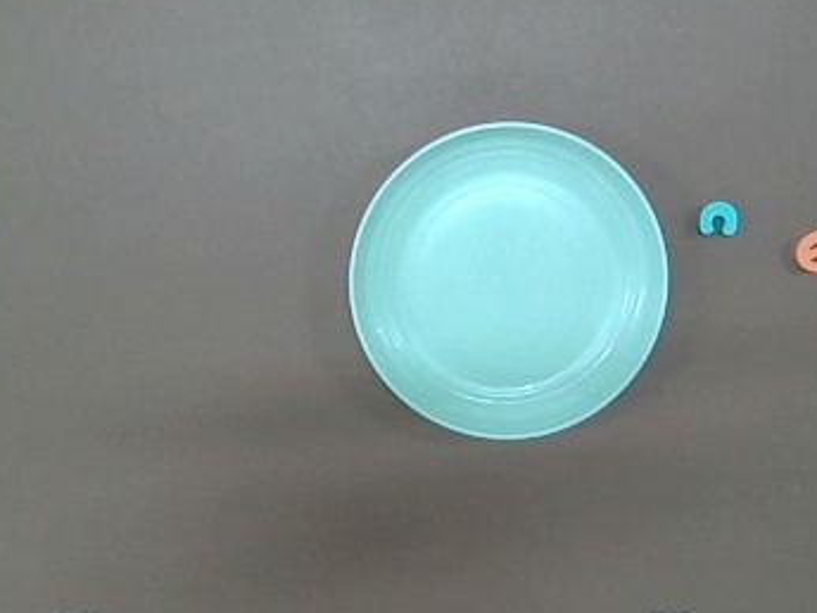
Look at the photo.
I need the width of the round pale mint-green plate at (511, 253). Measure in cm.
19.6 centimeters
